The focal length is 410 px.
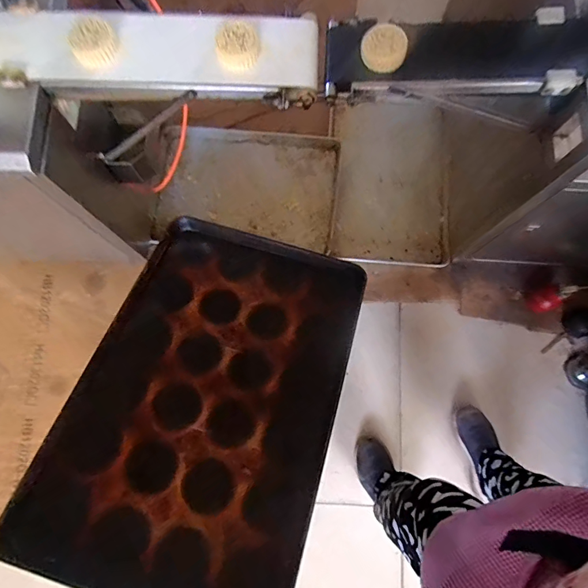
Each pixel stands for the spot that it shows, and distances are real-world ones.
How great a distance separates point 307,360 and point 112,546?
0.400m

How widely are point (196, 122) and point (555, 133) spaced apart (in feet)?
3.485

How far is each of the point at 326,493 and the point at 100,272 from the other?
0.954m

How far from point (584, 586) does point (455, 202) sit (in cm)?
101.5

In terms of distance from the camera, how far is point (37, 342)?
1.253 meters

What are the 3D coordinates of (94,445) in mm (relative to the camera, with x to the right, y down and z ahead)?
(-305, 232, 619)

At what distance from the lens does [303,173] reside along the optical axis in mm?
1316

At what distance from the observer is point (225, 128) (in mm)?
1388

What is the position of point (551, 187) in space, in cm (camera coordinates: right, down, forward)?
(47.9, -19.8, 75.4)

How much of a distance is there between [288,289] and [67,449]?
435mm

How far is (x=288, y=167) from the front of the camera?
132.1 centimetres

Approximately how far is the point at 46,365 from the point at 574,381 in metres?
1.610

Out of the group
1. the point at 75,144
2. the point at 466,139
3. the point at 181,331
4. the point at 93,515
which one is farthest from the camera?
the point at 466,139

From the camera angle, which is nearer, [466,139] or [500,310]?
[466,139]

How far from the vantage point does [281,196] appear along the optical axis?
1.310 meters

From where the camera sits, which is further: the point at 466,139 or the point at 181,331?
the point at 466,139

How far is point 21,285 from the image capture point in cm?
127.9

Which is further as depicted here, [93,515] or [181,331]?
[181,331]

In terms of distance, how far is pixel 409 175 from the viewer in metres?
1.363

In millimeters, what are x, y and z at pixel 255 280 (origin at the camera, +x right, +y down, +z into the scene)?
(-74, -26, 774)

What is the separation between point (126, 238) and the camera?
101.6cm

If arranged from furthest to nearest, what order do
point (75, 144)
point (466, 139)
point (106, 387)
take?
point (466, 139)
point (75, 144)
point (106, 387)

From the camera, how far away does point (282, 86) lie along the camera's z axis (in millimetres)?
670
